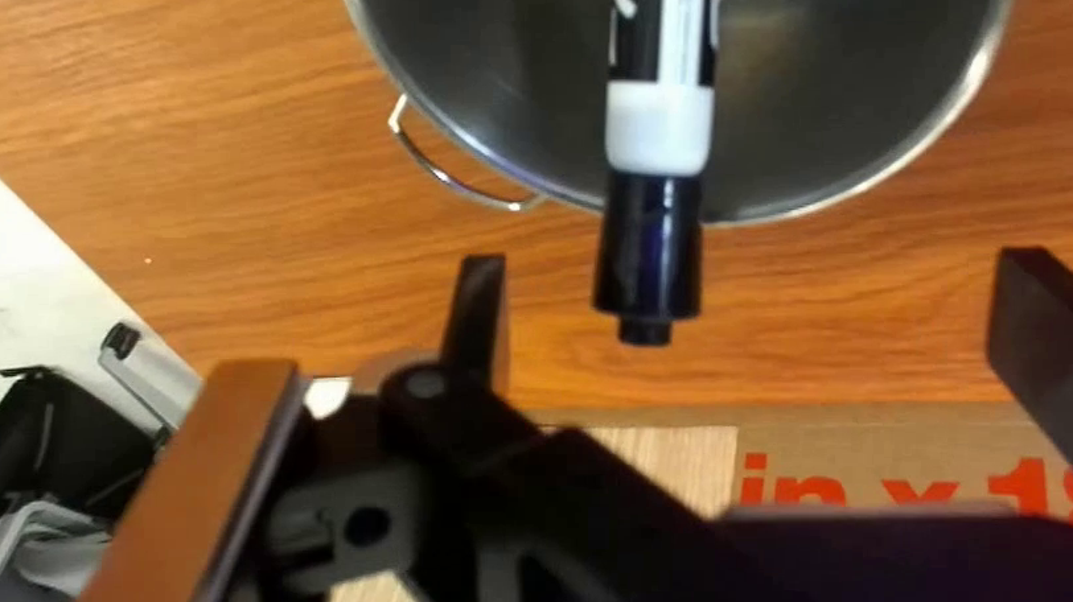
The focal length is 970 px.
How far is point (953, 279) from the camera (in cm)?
25.9
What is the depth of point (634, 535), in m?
0.084
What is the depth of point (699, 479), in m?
0.321
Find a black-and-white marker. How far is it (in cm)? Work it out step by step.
Location: (662, 21)
Edge pixels: (610, 20), (717, 26)
Span in the image = √((717 − 610)² + (26 − 20)²) = 107 px
Real span ≈ 1.6 cm
Distance from the camera = focal length × real span ÷ span in the image = 970 × 1.6 ÷ 107 = 14.5 cm
